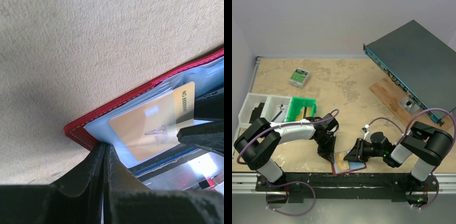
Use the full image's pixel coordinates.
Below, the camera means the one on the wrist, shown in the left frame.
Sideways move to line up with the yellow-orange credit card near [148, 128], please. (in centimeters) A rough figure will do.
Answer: Right by 3 centimeters
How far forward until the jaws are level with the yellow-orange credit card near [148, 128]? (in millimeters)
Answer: Around 7 millimeters
